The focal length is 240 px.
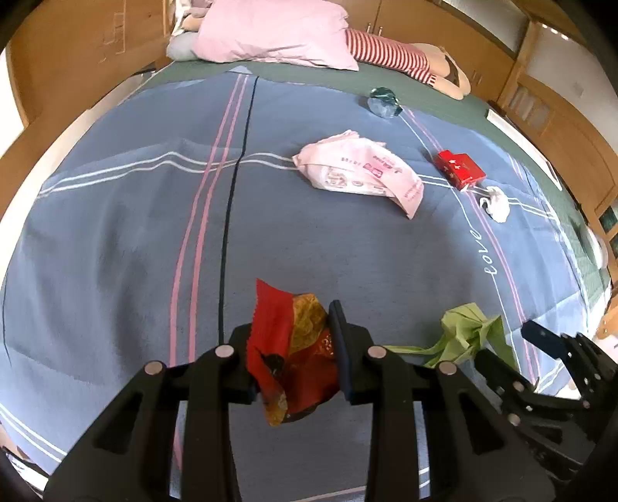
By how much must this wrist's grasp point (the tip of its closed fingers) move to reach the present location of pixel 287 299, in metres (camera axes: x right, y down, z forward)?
(-0.005, -0.014, -0.033)

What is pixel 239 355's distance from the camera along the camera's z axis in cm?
7.5

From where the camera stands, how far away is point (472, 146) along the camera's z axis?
399 mm

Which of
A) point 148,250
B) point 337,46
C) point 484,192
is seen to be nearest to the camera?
point 148,250

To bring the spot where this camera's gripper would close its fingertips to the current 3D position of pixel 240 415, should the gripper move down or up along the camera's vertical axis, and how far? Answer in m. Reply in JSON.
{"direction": "down", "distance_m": 0.070}

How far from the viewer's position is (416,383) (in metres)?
0.062

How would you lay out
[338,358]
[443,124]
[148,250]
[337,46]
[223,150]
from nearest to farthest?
[338,358] < [148,250] < [223,150] < [443,124] < [337,46]

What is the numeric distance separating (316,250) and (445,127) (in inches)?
19.15

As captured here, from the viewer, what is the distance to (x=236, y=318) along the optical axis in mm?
155

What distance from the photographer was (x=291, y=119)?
0.311 metres

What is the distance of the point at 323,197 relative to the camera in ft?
0.749

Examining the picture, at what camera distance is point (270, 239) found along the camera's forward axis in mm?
194

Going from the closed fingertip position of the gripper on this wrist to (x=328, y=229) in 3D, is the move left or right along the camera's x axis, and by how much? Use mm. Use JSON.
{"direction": "right", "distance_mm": 26}

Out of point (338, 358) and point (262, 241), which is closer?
point (338, 358)

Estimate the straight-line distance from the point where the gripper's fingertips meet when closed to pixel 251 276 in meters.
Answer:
0.058

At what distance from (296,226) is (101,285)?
177 mm

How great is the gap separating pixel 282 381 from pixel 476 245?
10.67 inches

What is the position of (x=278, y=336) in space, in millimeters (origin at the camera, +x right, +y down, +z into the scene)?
(-8, 32, 82)

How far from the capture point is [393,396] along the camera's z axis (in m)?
0.053

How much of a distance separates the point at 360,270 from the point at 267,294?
113 millimetres

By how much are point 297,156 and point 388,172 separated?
3.54 inches

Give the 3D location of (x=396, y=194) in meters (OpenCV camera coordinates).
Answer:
(0.096, -0.054, 0.218)

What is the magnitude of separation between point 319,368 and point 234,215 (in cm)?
15.4

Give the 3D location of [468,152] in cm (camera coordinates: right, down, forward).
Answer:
(34.9, -19.9, 37.0)

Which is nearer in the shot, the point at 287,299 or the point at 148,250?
the point at 287,299

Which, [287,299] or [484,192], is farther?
[484,192]

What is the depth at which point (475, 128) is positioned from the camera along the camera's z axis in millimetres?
515
